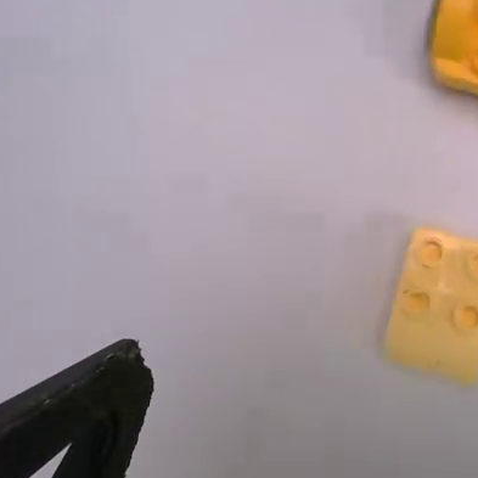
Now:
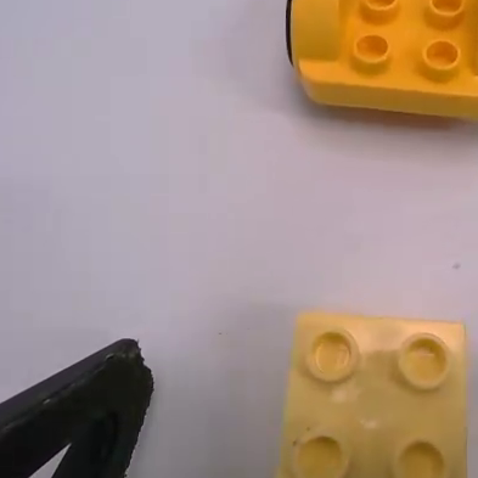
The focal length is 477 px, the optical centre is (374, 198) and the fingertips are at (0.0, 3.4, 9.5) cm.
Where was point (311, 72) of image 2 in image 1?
[442, 67]
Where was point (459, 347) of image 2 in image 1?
out of view
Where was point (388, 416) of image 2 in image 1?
[457, 289]
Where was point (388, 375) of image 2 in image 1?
[460, 269]
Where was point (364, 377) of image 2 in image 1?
[446, 267]
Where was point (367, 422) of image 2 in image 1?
[445, 290]
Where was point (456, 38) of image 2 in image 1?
out of view
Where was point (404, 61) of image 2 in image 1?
out of view
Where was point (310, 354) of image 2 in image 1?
[419, 249]
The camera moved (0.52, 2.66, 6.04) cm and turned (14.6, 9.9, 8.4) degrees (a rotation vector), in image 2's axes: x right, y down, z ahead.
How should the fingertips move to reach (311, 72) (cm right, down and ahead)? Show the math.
In image 1: (442, 67)
Lens distortion: small
Corrected for the turn = (442, 67) rotated by (-14.6, -9.9, -8.4) degrees = (348, 190)
Disparity in y = 190 - 72 = 118 px
Pixels from centre = 190 - 198 = -8 px
Depth = (focal length * move down - pixels from centre * move ahead) / disparity = (477 * 2.66 - (-8) * 6.04) / 118 = (1268.82 - (-48.32)) / 118 = 1317.14 / 118 = 11.2 cm
Right of the camera = (x - centre x) * depth / focal length = (311 - 374) * 11.2 / 477 = -1.5 cm
Down from the camera = (y - centre y) * depth / focal length = (72 - 198) * 11.2 / 477 = -3.0 cm
From the fingertips = (right, down, depth) - fingertips = (-1.5, -3.0, 11.2) - (0.0, 3.4, 9.5) = (-1.5, -6.4, 1.7) cm
Between the fingers? no
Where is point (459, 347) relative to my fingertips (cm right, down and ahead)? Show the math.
In image 1: out of view, so can't triangulate
Depth by eye ≈ 8.5 cm
Right of the camera = (x - centre x) * depth / focal length = (459 - 374) * 8.5 / 477 = 1.5 cm
Down from the camera = (y - centre y) * depth / focal length = (347 - 198) * 8.5 / 477 = 2.7 cm
From the fingertips = (right, down, depth) - fingertips = (1.5, 2.7, 8.5) - (0.0, 3.4, 9.5) = (1.5, -0.7, -1.0) cm
Between the fingers? maybe
